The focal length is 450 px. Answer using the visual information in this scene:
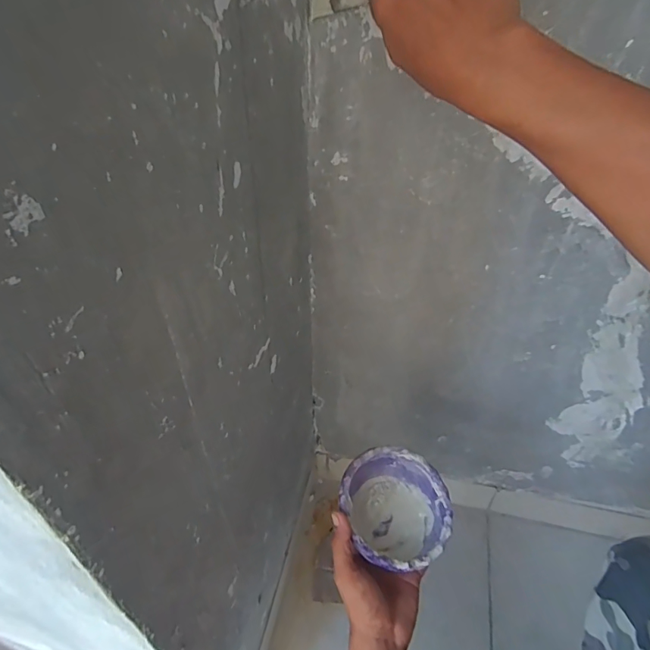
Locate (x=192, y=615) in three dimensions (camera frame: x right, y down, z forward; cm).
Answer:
(-11.1, 24.3, 37.6)

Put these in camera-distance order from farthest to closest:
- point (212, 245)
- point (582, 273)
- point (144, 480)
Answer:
point (582, 273) → point (212, 245) → point (144, 480)

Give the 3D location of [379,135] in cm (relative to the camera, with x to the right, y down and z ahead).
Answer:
(5.7, -19.9, 47.1)

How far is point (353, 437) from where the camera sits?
2.717 ft

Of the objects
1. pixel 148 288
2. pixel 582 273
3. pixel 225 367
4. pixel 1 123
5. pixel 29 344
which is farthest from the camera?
pixel 582 273

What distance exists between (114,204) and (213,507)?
282mm

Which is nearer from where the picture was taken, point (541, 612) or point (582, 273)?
point (582, 273)

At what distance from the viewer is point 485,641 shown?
754 millimetres

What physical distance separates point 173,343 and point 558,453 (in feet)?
2.342

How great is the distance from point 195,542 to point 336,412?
452 millimetres

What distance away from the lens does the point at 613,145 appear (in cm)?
24.8

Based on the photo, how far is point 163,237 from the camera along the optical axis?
240 millimetres

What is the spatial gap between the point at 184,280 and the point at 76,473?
0.122 meters

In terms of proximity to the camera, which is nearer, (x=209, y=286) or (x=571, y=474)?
(x=209, y=286)

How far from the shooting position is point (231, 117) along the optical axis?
0.967 ft

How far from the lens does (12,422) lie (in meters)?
0.159

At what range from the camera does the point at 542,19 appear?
0.379m

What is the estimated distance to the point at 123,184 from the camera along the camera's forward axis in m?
0.199

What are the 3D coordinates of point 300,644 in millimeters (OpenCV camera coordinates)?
(-41, 535, 752)

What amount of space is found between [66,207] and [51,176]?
13 millimetres

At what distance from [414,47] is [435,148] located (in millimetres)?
176

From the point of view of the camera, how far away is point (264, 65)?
33.6 centimetres

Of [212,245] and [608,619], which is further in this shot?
[608,619]
